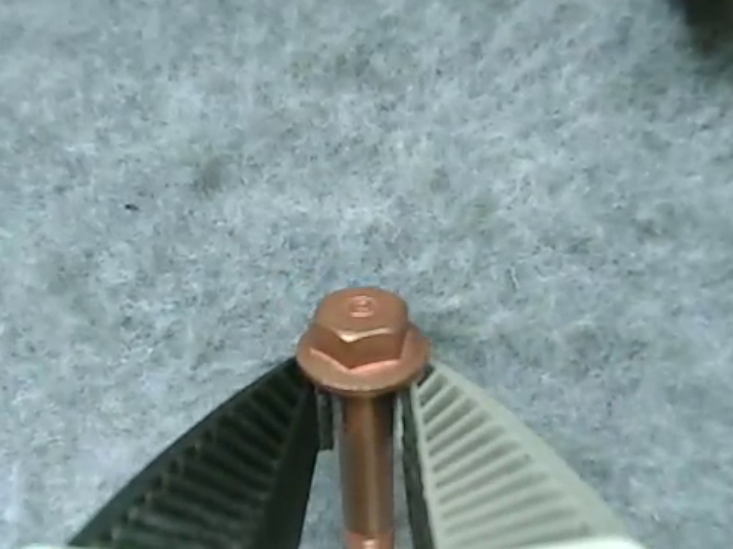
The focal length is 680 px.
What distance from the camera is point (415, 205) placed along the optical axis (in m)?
0.121

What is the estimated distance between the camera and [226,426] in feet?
0.342

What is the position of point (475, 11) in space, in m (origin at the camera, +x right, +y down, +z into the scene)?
(0.018, -0.042, 0.110)

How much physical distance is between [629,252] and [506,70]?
0.039 meters

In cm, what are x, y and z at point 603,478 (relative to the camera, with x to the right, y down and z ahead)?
(4.7, 4.0, 13.7)

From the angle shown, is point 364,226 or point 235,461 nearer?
point 235,461

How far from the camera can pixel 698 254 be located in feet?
0.393

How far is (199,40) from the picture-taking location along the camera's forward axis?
0.377 feet

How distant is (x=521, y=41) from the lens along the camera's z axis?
111 mm

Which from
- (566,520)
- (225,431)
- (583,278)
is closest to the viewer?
(566,520)

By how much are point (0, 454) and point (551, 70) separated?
0.441 ft

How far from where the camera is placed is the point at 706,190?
116 mm

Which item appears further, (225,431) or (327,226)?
(327,226)

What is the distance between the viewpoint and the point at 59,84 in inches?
4.69

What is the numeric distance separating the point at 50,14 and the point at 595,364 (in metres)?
0.114

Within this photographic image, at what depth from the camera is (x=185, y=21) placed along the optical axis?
4.49 inches

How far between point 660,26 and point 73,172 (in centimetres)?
10.3

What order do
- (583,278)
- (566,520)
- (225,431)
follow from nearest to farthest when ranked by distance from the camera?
(566,520)
(225,431)
(583,278)

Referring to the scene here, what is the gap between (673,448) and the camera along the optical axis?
0.436ft

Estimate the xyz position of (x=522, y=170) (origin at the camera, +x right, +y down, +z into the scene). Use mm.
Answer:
(27, -18, 118)

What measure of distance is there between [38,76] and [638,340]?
11.7 cm

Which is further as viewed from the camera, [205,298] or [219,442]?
[205,298]
